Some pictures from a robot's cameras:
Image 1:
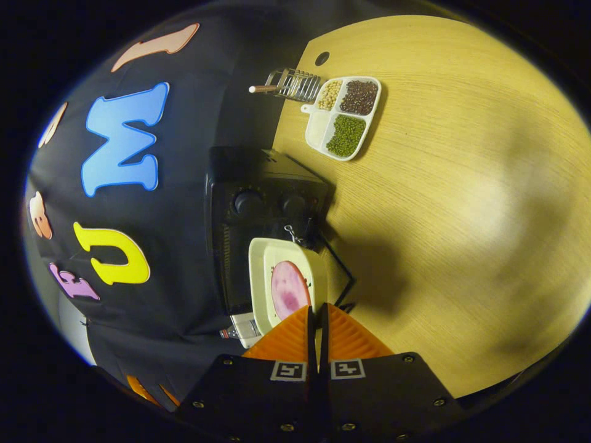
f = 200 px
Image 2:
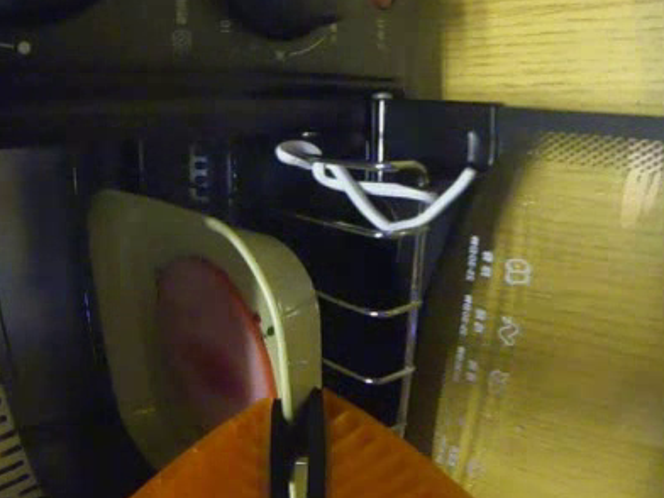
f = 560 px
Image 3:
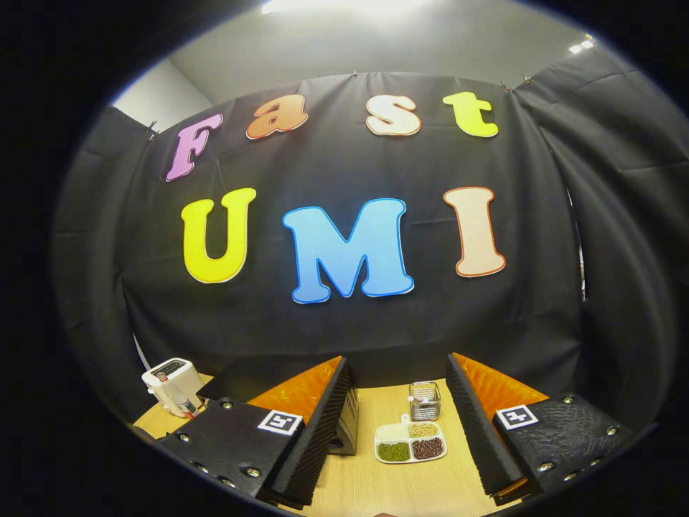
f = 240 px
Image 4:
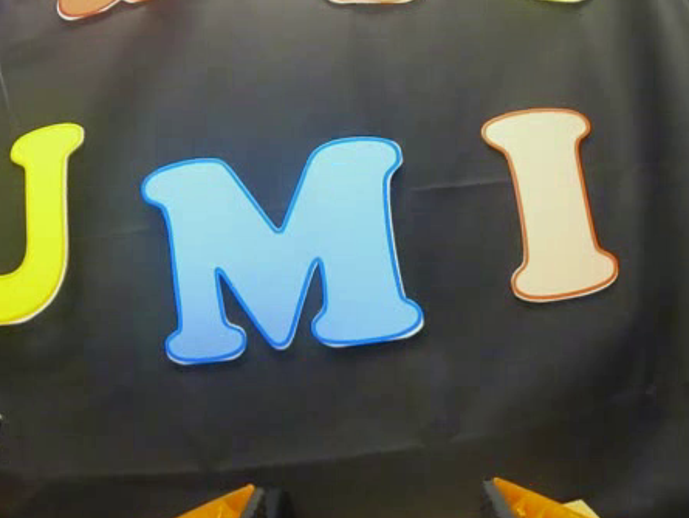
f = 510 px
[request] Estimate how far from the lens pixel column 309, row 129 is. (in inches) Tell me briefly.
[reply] Maybe 24.8 in.
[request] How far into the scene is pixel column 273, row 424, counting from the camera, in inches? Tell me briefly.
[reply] Maybe 24.1 in.
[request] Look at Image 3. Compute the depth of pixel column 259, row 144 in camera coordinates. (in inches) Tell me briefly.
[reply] Estimated at 25.9 in.
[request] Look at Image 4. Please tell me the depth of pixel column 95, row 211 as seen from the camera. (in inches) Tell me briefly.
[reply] 24.1 in, roughly.
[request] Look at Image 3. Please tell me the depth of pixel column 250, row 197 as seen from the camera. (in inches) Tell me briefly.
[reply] Approximately 25.4 in.
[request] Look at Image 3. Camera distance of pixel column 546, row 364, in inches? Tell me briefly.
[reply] Roughly 19.6 in.
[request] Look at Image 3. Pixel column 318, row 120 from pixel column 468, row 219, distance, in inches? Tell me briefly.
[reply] Estimated: 24.1 in.
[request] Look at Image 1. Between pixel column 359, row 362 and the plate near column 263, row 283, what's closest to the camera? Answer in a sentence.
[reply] The closer one is pixel column 359, row 362.
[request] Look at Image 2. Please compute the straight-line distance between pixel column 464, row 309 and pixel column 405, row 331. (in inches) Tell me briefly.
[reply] Around 2.4 in, point to point.
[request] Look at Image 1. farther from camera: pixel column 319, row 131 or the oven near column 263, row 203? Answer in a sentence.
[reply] Pixel column 319, row 131 is the farther one.
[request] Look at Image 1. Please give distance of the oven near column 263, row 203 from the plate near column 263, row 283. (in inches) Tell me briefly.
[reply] About 4.7 in apart.
